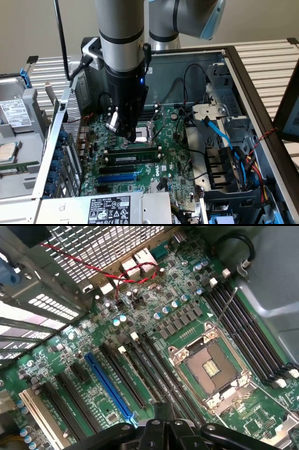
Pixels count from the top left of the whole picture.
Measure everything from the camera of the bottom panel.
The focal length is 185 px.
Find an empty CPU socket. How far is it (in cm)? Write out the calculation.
Location: (212, 368)
Edges: (187, 385), (235, 351)
Apparent size = √((235 - 187)² + (385 - 351)²) = 59 px
True size ≈ 7.7 cm
Distance from the camera = focal length · true size / apparent size = 185 · 7.7 / 59 = 24.1 cm
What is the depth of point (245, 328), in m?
0.234
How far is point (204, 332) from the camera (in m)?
0.231
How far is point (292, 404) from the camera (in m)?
0.236
